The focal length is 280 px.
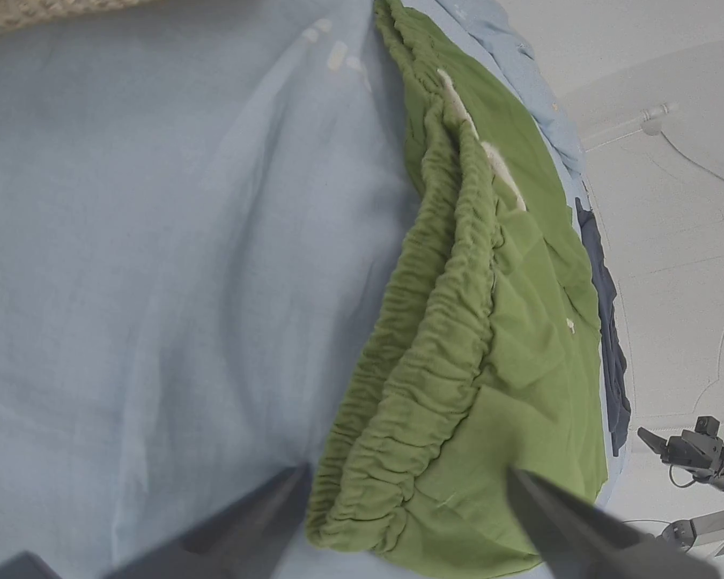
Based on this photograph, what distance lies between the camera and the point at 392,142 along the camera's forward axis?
14.5 centimetres

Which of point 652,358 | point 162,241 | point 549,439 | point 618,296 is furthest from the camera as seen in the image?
point 618,296

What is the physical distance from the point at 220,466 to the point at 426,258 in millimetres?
92

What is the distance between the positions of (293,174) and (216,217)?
0.034 metres

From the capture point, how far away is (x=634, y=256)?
0.721 meters

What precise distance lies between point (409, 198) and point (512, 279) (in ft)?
0.220

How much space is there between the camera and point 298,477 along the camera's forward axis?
7.1cm

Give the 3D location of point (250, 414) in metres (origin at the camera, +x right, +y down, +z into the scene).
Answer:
(-0.032, 0.034, 0.072)

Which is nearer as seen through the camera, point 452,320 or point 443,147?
point 452,320

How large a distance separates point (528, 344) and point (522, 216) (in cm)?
7.4

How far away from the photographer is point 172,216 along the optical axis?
0.073 m

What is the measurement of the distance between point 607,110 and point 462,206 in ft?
5.805

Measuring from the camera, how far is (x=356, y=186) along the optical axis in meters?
0.120

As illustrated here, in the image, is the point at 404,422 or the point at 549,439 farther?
the point at 549,439

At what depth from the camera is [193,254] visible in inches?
2.92

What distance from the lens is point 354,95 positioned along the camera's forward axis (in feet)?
0.442

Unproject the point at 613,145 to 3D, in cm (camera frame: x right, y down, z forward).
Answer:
(107.4, -70.7, 88.1)

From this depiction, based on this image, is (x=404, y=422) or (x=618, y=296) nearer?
(x=404, y=422)

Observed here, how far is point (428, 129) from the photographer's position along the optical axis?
12.2 cm

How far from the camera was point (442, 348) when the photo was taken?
0.269ft

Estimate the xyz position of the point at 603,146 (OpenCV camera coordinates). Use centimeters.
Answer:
(105.1, -70.8, 92.5)

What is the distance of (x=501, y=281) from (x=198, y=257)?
0.101 meters

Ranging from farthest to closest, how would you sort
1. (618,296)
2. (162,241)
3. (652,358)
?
(618,296), (652,358), (162,241)
